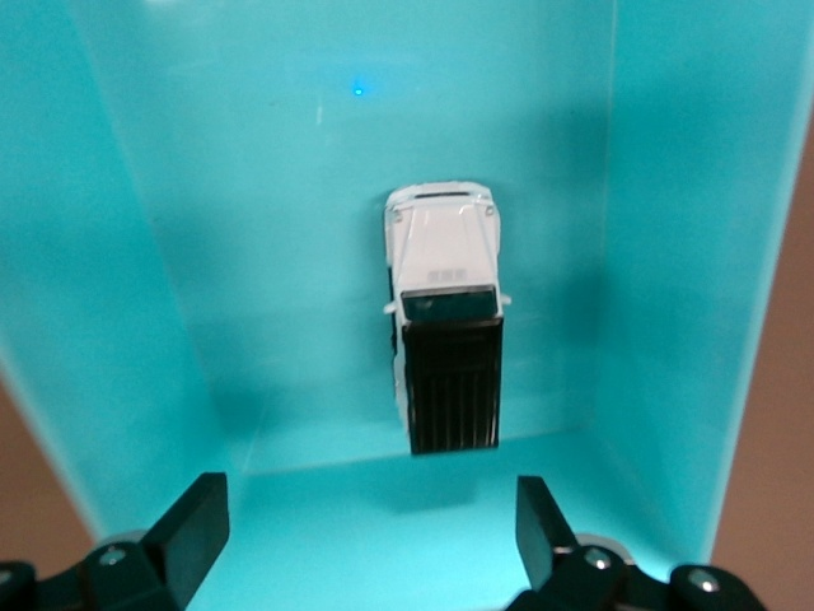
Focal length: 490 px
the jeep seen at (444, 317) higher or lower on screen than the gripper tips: higher
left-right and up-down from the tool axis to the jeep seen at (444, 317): right: 2.6 cm, up: 5.0 cm
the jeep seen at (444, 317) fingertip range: 7.5 cm
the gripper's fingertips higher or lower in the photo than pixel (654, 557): higher
